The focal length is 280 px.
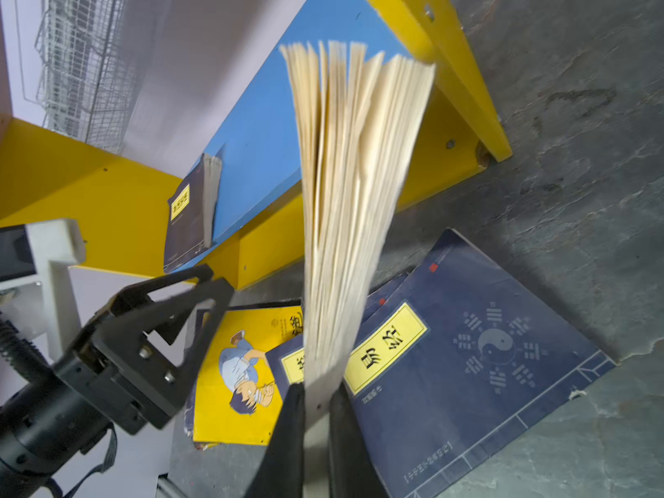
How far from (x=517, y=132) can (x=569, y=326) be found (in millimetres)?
158

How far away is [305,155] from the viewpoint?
7.4cm

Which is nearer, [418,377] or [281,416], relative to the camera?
[281,416]

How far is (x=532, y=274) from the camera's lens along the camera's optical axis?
9.23 inches

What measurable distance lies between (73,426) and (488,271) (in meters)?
0.305

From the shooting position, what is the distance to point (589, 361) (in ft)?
0.645

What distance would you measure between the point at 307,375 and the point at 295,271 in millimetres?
378

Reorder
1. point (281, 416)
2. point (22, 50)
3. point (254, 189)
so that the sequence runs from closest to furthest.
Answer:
point (281, 416)
point (254, 189)
point (22, 50)

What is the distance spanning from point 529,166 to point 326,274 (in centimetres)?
25.1

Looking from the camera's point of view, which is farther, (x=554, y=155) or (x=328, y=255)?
(x=554, y=155)

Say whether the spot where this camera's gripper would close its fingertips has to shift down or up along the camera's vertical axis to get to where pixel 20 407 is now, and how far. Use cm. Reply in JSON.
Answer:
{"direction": "down", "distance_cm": 4.1}

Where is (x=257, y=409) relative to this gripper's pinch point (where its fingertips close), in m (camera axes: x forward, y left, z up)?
(0.236, 0.081, -0.130)

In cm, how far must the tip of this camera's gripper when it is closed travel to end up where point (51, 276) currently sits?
16.8

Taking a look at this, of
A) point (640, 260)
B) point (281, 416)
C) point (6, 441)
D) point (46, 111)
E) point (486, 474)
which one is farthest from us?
point (46, 111)

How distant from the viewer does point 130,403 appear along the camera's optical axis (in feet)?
0.497

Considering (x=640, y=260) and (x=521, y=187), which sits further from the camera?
(x=521, y=187)

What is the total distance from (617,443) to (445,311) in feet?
0.386

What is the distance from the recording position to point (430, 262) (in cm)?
27.3

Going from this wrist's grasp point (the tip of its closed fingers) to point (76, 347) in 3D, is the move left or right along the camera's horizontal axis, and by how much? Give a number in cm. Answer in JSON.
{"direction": "left", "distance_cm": 13.8}

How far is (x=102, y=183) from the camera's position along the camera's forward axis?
44.4 cm

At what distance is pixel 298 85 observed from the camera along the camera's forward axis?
0.230ft

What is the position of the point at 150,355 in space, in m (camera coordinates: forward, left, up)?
(0.156, 0.105, -0.058)

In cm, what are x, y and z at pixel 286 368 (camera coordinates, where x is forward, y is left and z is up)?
(31.6, 5.2, -12.6)

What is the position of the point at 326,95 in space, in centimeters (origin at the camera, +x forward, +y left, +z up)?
(7.0, 0.2, 3.7)

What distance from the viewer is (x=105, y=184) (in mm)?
445

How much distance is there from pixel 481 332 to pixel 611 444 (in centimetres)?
8.7

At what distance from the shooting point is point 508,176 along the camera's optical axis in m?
0.259
